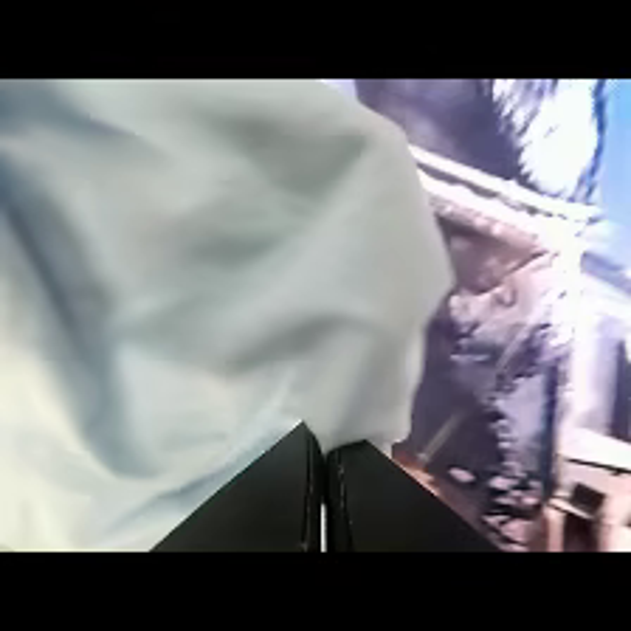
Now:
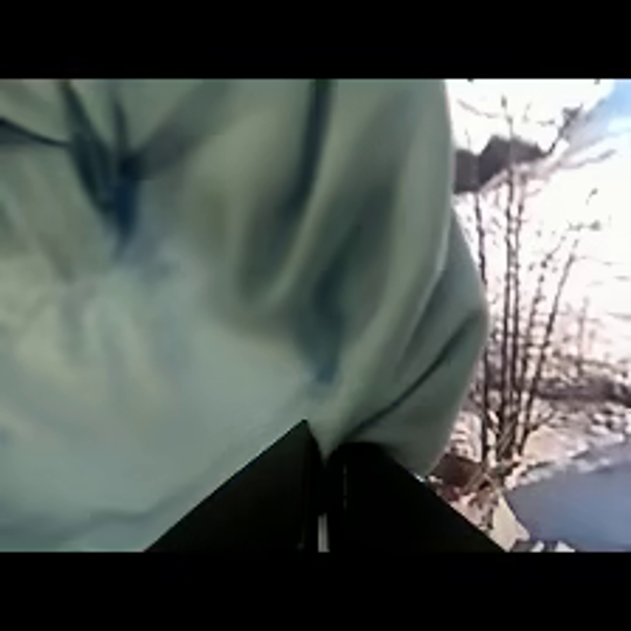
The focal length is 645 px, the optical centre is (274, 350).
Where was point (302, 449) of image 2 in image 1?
on the gripper
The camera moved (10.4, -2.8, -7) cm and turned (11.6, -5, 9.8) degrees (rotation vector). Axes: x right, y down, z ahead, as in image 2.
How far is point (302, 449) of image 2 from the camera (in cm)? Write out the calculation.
In image 1: it moves with the camera, so can't triangulate
Depth by eye ~ 14.1 cm
